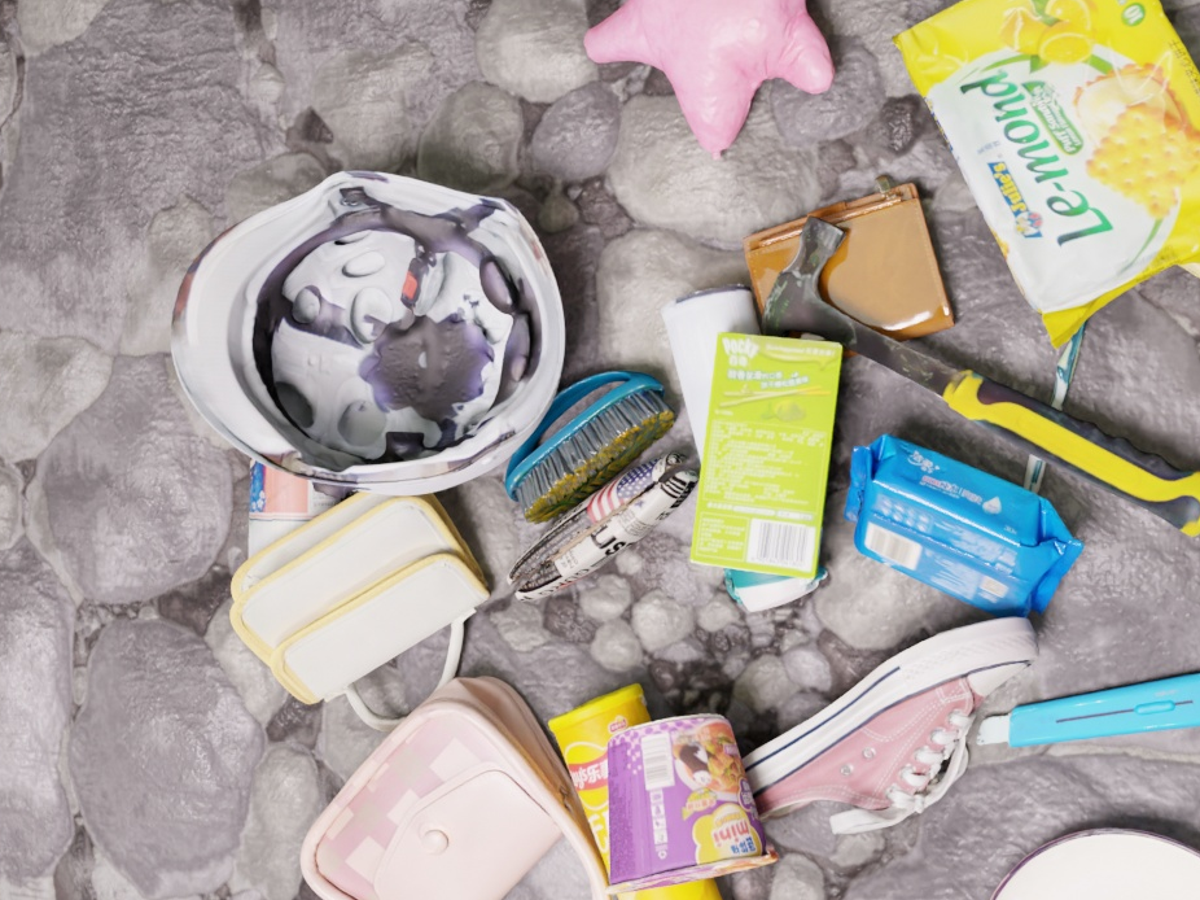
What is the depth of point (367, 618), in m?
0.858
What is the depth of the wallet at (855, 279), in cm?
83.7
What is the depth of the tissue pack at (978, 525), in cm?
78.8
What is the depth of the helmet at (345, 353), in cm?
85.9
